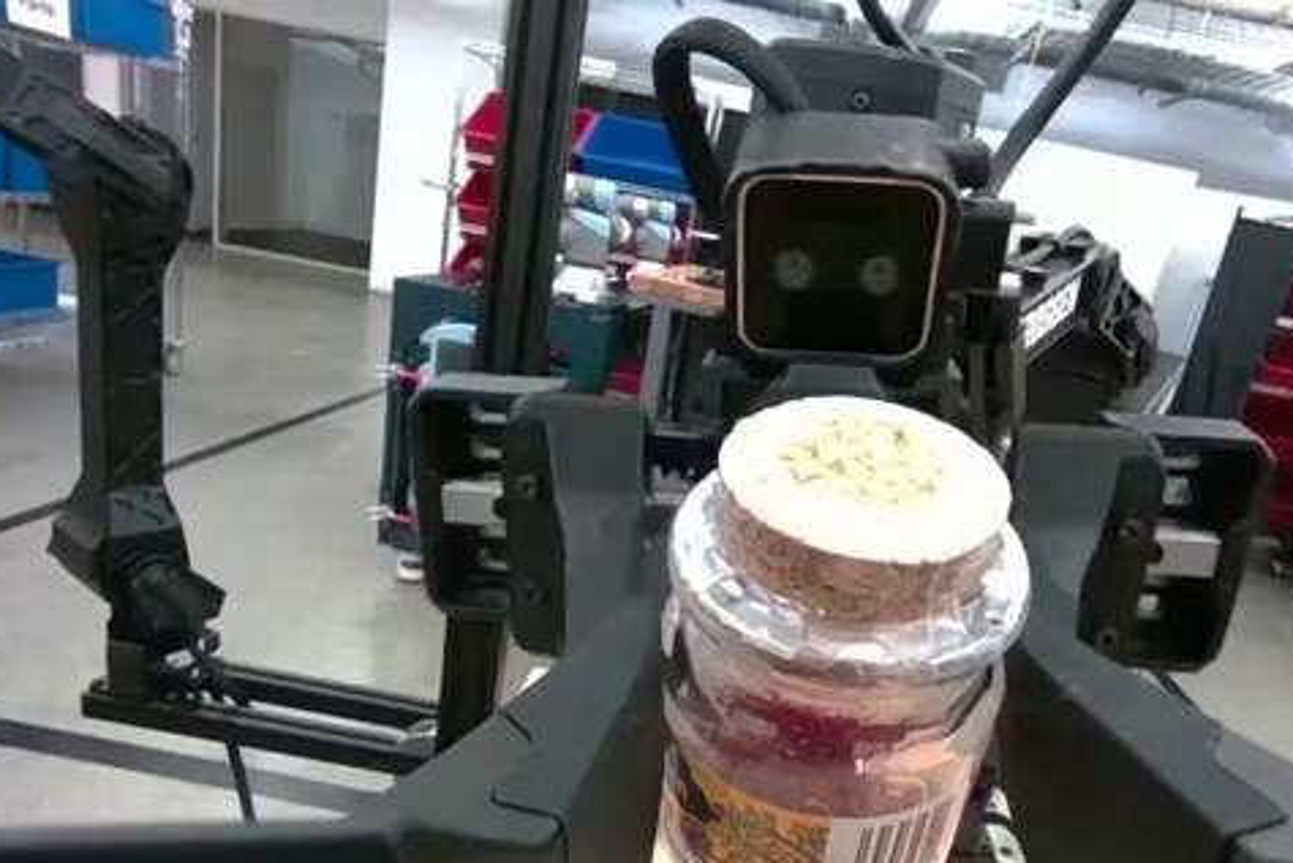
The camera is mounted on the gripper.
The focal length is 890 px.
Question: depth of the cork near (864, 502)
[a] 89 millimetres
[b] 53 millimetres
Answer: [a] 89 millimetres

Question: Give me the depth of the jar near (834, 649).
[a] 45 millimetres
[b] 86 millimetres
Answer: [b] 86 millimetres

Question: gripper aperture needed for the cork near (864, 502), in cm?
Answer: 2.9 centimetres

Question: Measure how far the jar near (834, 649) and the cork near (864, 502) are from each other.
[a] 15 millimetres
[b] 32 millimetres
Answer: [a] 15 millimetres

